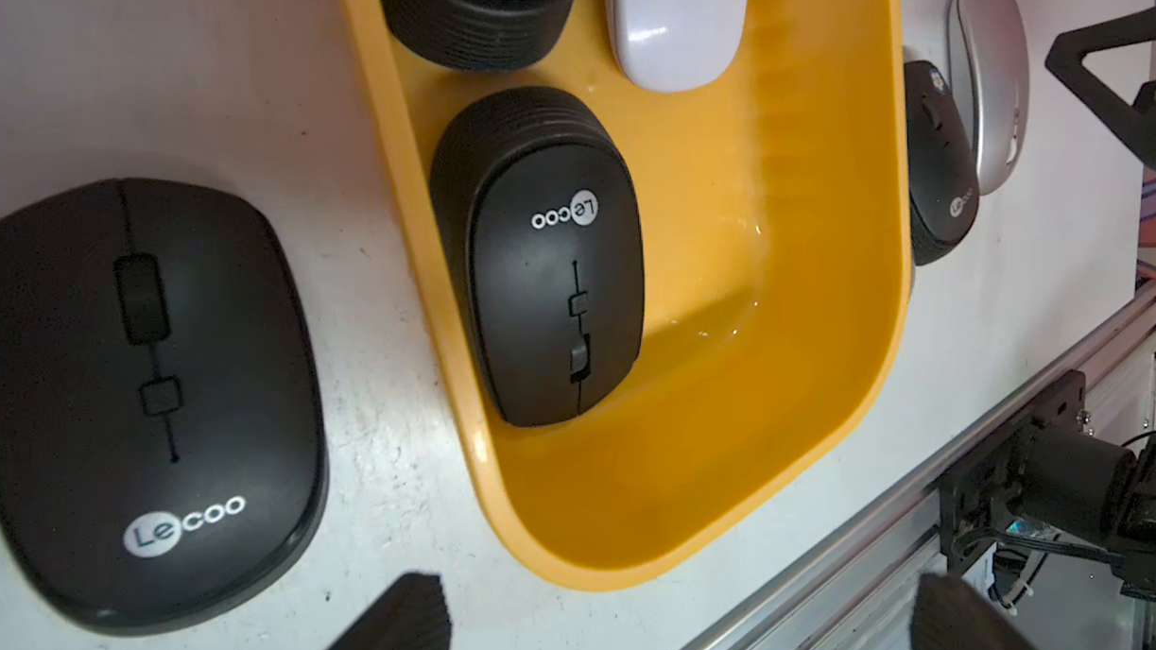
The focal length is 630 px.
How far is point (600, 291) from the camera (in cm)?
19.0
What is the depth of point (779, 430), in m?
0.222
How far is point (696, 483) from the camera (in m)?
0.200
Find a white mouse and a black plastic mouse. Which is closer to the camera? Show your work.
White mouse: at (990, 59), depth ≈ 33.5 cm
Black plastic mouse: at (536, 209), depth ≈ 17.1 cm
Compare the depths: 17.1 < 33.5
Closer: black plastic mouse
